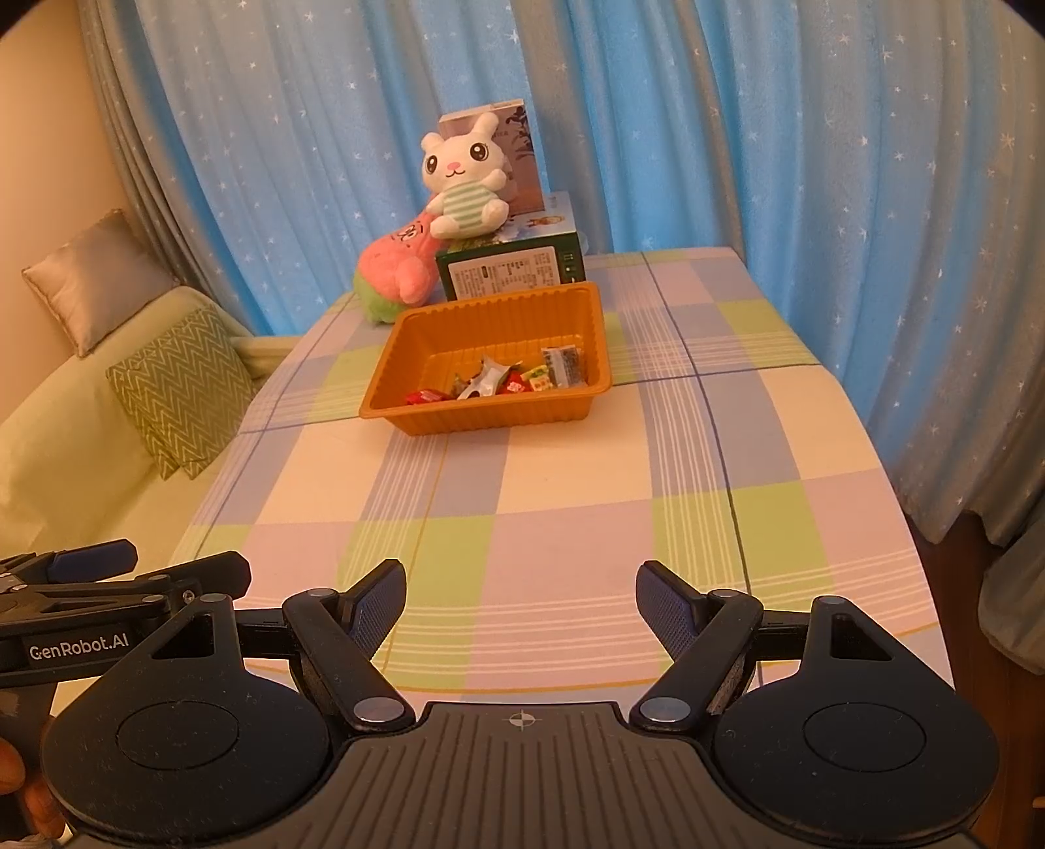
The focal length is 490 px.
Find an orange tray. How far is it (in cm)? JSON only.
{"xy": [437, 343], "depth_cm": 67.2}
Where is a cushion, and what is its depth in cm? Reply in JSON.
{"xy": [187, 390], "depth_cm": 116.0}
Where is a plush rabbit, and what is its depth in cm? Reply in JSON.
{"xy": [462, 169], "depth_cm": 60.4}
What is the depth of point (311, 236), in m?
1.18
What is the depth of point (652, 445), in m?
0.49
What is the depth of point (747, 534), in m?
0.39
